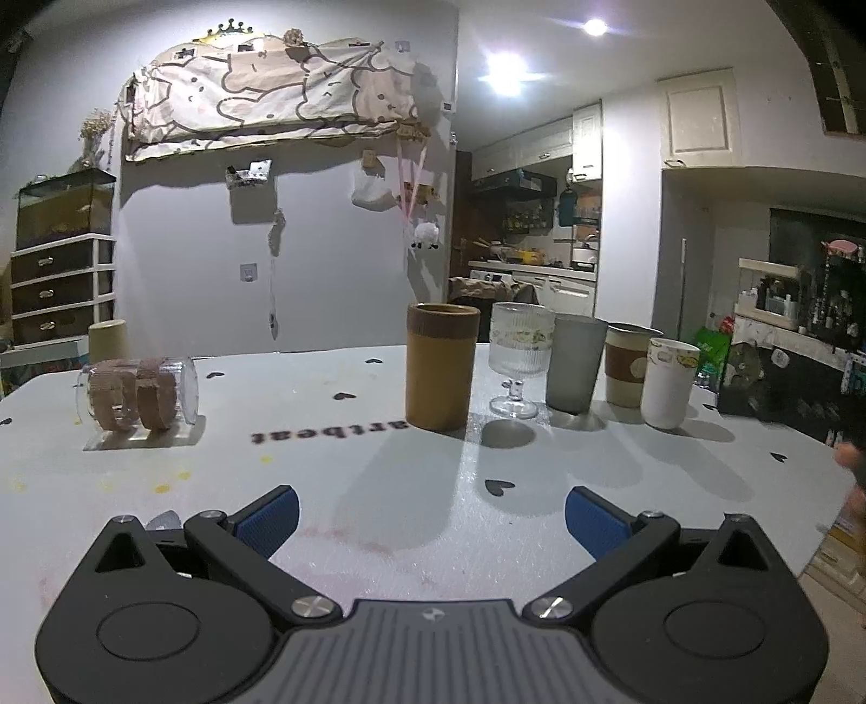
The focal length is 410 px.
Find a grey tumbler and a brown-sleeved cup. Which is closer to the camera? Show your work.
Grey tumbler: at (578, 336), depth ≈ 44.1 cm
Brown-sleeved cup: at (440, 331), depth ≈ 37.3 cm
Depths: 37.3 < 44.1
Closer to the camera: brown-sleeved cup
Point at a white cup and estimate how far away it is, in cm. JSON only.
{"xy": [671, 363], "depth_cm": 39.5}
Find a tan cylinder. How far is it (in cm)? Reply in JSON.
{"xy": [109, 343], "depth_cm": 37.9}
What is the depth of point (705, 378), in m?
1.500
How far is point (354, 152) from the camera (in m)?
1.105
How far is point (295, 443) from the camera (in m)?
0.363
